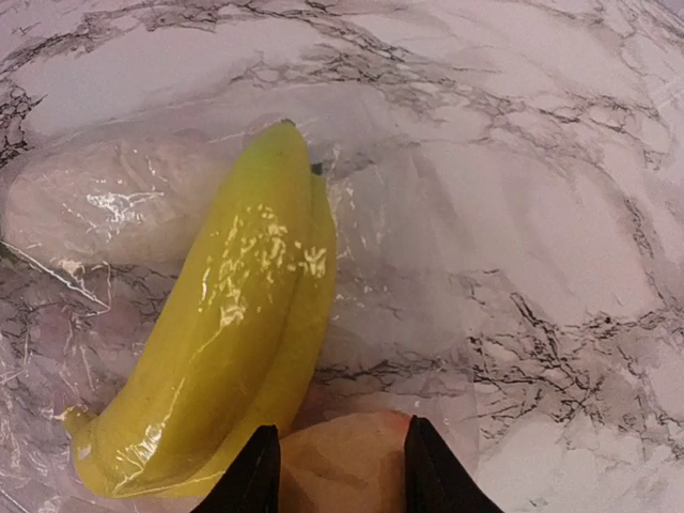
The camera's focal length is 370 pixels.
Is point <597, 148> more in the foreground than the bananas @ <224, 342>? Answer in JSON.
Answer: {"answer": false}
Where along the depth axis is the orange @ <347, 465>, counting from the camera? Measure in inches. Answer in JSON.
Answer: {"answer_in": 3.4}
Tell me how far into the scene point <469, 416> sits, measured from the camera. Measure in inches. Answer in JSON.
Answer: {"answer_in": 6.0}
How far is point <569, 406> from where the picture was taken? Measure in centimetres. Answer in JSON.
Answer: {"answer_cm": 15.3}
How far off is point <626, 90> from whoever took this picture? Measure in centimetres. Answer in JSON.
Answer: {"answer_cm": 18.6}
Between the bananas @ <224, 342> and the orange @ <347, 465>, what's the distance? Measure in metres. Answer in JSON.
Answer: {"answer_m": 0.045}
